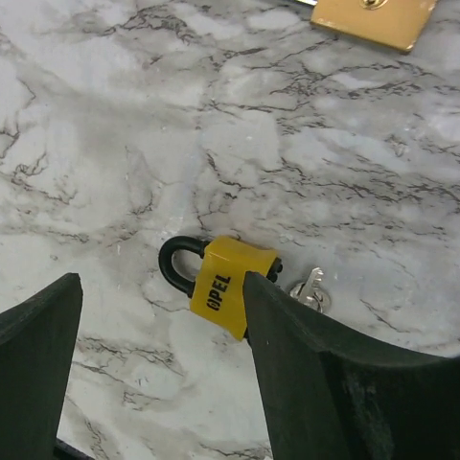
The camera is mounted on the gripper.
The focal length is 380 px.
closest to claw, the yellow padlock at (217, 291) or the brass padlock at (391, 23) ... The yellow padlock
